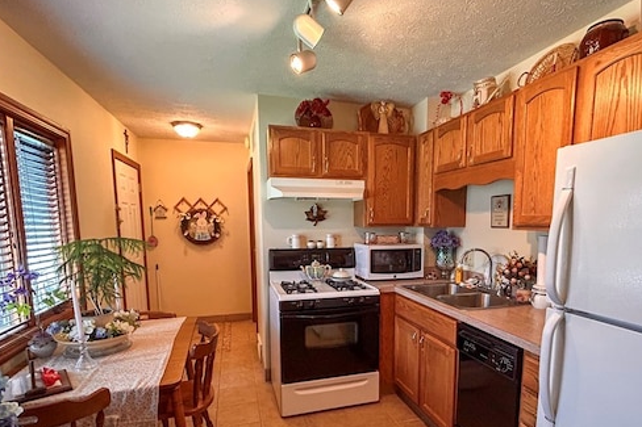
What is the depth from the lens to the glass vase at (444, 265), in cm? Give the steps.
Edge pixels: (445, 248), (445, 279)
Real size across the line of sight ≈ 27.1 cm
Size in pixels = 279 - 248 = 31 px
Focal length ≈ 350 px
Distance from the camera = focal length · real size / size in pixels = 350 · 27.1 / 31 = 306.0 cm
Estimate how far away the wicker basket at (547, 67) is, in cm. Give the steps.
Edge pixels: (517, 80), (578, 48)
Real size across the line of sight ≈ 38.2 cm
Size in pixels = √((578 - 517)² + (80 - 48)²) = 69 px
Distance from the camera = focal length · real size / size in pixels = 350 · 38.2 / 69 = 193.8 cm
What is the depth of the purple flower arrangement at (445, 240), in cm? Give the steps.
Edge pixels: (430, 239), (460, 238)
Real size across the line of sight ≈ 26.4 cm
Size in pixels = √((460 - 430)² + (239 - 238)²) = 30 px
Distance from the camera = focal length · real size / size in pixels = 350 · 26.4 / 30 = 308.0 cm
